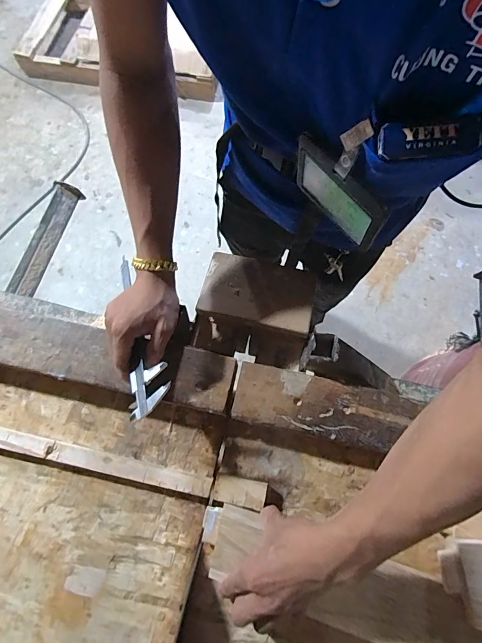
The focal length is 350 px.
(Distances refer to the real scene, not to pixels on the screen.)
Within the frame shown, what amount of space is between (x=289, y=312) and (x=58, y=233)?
456 millimetres

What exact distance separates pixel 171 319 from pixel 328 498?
0.289 meters

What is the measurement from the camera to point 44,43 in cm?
157.3

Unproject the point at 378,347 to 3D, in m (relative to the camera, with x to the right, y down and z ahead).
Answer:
(0.484, 0.087, 1.225)

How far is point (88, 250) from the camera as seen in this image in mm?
1380

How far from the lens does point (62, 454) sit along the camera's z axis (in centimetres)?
45.1

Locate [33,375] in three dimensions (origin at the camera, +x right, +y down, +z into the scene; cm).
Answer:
(-27.8, 7.1, 49.7)

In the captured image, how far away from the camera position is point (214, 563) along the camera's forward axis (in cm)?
41.4

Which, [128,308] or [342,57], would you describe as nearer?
[342,57]

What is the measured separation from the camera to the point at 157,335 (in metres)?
0.403

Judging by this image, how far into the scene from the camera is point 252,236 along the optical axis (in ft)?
2.114

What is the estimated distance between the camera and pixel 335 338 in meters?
0.422

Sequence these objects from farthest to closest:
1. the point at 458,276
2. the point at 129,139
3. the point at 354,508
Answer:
the point at 458,276 → the point at 129,139 → the point at 354,508

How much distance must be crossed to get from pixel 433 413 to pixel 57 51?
7.096 feet

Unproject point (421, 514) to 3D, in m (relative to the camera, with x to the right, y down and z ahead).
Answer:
(0.129, 0.136, 0.257)

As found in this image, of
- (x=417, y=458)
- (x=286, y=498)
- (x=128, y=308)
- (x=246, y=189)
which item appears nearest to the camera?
(x=417, y=458)

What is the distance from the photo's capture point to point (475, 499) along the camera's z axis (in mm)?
235

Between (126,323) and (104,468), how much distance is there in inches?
7.19

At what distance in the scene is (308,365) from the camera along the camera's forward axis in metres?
0.453

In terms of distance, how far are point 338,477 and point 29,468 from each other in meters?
0.383

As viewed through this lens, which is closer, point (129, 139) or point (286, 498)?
point (129, 139)

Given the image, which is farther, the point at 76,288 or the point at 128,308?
the point at 76,288

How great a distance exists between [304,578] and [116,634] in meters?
0.236
